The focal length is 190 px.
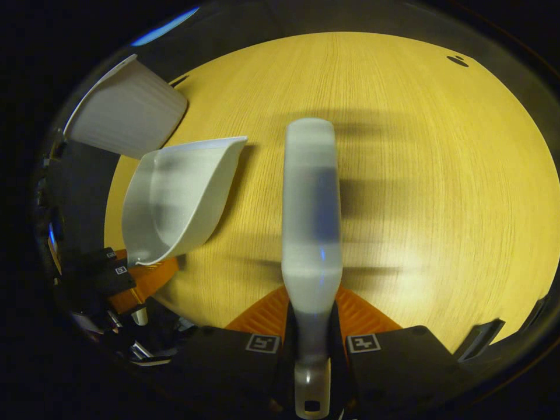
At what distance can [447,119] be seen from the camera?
0.410 ft

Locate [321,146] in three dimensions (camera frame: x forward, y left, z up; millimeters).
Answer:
(105, -24, 44)

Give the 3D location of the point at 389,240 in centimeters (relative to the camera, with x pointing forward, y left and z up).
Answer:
(13.7, -9.2, -3.0)

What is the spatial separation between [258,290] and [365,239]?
11.8 cm

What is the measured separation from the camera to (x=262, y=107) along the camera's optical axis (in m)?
0.213

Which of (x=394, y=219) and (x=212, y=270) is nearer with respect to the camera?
(x=394, y=219)

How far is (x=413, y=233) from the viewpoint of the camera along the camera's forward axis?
0.424 ft

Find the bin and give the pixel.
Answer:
(125,114)

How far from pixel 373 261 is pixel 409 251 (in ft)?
0.112

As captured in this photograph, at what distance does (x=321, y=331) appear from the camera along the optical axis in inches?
3.38

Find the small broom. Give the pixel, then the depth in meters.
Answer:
(310, 210), 0.096 meters

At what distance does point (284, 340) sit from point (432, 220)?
15.7 centimetres

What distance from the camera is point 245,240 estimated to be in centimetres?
18.5

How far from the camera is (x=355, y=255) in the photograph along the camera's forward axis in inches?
5.74

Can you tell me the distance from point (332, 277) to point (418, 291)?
0.107 metres

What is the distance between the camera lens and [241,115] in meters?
0.223

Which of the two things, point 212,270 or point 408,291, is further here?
point 212,270

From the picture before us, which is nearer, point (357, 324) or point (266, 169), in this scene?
point (357, 324)

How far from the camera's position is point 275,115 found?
0.663ft

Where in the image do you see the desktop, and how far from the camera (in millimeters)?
(427,175), 131 millimeters
